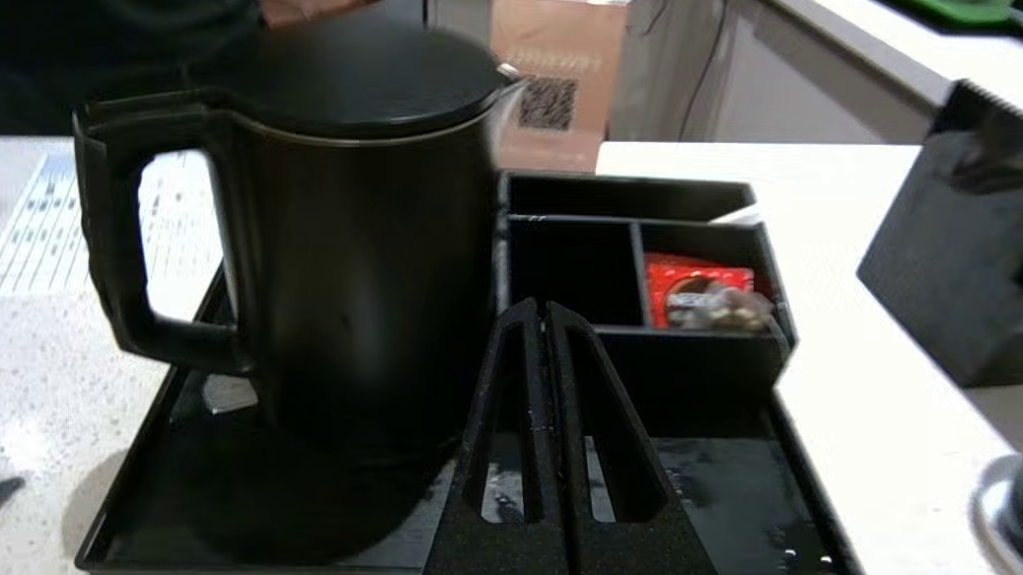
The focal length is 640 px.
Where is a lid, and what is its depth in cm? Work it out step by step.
Location: (355, 76)
Endpoints: (190, 75), (503, 75)
Apparent span = 503 - 190 = 313 px
Physical span ≈ 12.2 cm
Distance from the camera = focal length * physical span / apparent span = 640 * 12.2 / 313 = 24.9 cm
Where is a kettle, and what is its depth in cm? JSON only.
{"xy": [342, 113], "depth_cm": 22.9}
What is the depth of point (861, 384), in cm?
42.4
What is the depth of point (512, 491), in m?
0.33
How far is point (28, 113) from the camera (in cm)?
64.4
